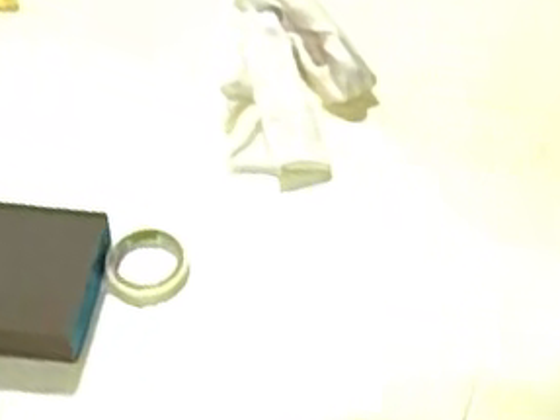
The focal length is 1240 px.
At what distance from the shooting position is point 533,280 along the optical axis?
59.2cm

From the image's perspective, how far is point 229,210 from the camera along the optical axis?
63.0 cm

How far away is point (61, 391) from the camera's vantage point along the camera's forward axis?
0.558 metres

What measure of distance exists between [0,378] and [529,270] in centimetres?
25.1

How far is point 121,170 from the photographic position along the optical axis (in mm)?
646

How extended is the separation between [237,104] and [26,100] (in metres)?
0.114

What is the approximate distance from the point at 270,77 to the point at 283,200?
73mm

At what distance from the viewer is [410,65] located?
0.684 meters

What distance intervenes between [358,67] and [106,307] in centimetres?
18.3

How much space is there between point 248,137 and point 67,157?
9.8 cm

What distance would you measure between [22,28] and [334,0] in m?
0.175

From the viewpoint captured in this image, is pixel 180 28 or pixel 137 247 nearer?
pixel 137 247

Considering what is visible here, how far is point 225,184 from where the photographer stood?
63.2cm

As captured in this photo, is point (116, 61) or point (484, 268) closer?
point (484, 268)

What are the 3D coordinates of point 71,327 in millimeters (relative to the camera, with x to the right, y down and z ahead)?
(-94, 53, 571)

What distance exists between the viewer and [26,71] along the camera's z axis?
0.685 metres

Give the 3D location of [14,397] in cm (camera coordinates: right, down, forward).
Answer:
(-11.7, 8.3, 56.0)

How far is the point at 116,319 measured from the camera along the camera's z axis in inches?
23.33

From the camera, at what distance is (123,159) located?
2.130ft

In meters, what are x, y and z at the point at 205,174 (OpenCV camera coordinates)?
(-0.037, -0.018, 0.634)
